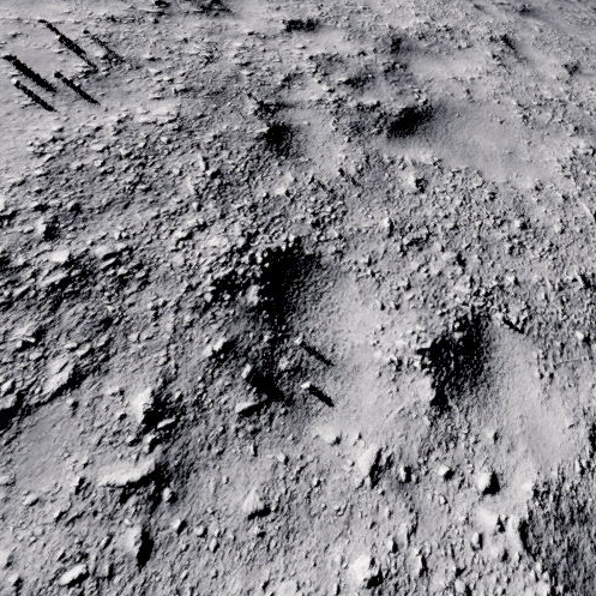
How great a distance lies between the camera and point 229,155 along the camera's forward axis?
262 centimetres

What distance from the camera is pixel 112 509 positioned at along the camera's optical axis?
1437 mm

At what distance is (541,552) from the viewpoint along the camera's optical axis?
1528 millimetres

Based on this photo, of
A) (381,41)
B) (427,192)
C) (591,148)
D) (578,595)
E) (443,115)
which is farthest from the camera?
(381,41)

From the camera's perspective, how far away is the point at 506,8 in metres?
6.35

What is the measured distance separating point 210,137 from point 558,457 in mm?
2795

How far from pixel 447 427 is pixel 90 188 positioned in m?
2.28

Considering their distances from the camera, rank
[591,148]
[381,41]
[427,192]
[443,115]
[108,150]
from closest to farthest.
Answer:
[108,150]
[427,192]
[443,115]
[591,148]
[381,41]

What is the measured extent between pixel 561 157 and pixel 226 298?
11.8 ft

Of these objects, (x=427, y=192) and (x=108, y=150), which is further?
(x=427, y=192)

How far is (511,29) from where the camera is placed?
568 cm

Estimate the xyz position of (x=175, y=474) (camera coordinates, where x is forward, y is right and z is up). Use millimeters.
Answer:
(1523, -453, -660)

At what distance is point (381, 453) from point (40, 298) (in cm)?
167

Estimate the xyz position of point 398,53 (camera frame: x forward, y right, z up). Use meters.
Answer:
(4.26, 1.18, 2.86)

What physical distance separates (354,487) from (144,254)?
150 centimetres

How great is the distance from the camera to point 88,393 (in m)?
1.64

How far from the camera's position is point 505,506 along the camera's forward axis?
161cm

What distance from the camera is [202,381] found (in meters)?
1.74

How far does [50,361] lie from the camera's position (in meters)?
1.69

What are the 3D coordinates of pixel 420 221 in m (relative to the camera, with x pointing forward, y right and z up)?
(2.59, 0.86, 0.54)

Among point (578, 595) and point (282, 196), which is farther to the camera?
point (282, 196)

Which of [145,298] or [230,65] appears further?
[230,65]

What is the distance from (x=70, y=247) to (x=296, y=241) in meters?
1.16
